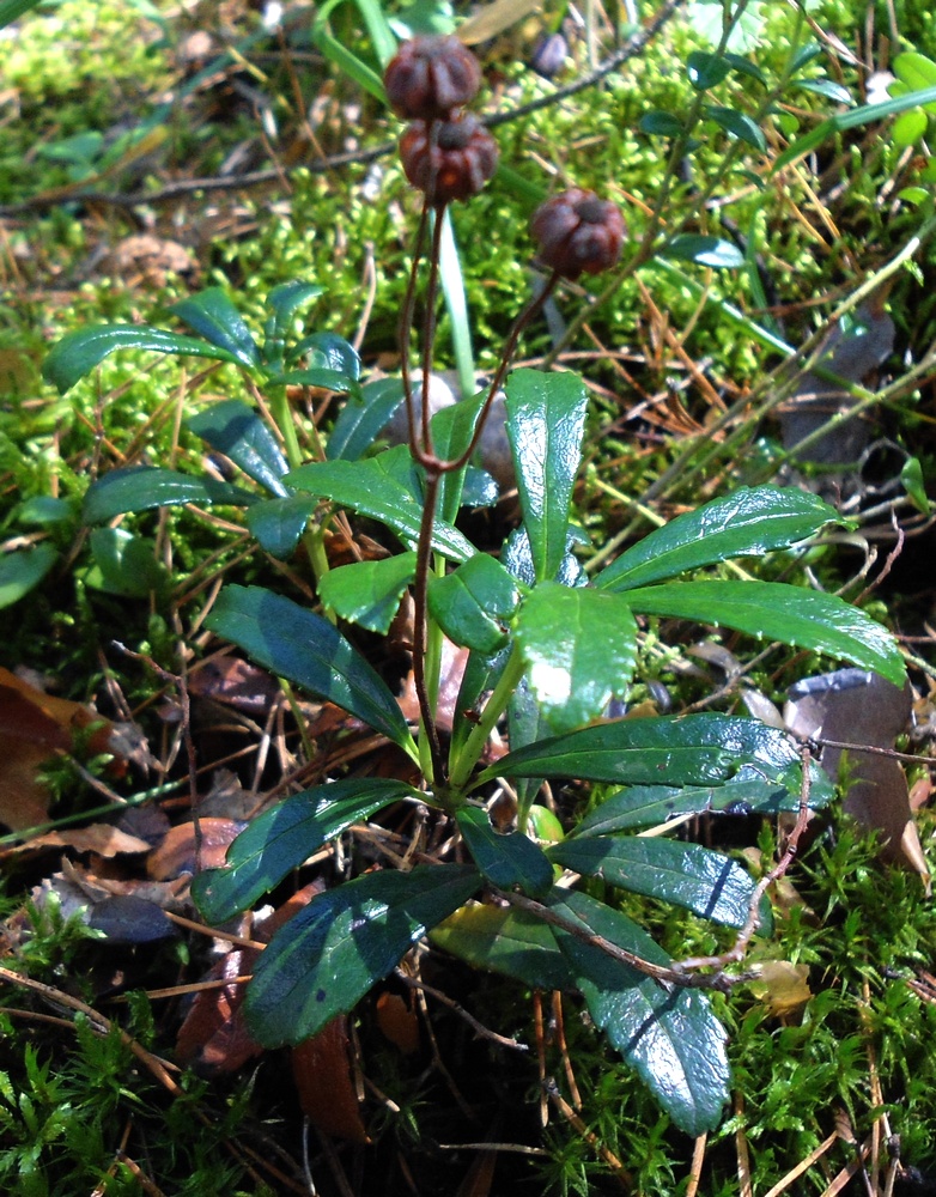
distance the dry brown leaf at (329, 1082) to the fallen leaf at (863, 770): 6 centimetres
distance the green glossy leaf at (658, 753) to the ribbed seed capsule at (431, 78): 6 centimetres
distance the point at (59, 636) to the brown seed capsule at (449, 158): 8 centimetres
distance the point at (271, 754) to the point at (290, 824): 4 centimetres
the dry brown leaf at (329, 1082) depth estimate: 12 centimetres
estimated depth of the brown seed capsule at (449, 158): 10 centimetres
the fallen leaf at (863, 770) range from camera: 14 centimetres
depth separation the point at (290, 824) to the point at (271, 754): 3 centimetres
